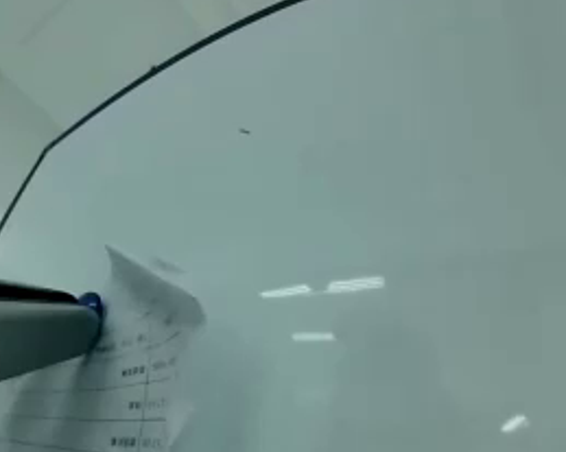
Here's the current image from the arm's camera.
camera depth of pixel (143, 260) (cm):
17.6
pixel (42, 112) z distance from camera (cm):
253.7
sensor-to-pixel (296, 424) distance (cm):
9.2
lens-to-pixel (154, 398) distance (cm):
11.7
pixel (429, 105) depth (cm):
17.6
